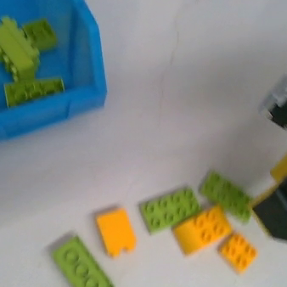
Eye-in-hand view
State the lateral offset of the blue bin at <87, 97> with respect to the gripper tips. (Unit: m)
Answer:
left 0.046
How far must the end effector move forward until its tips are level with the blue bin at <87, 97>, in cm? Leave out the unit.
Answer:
26.4
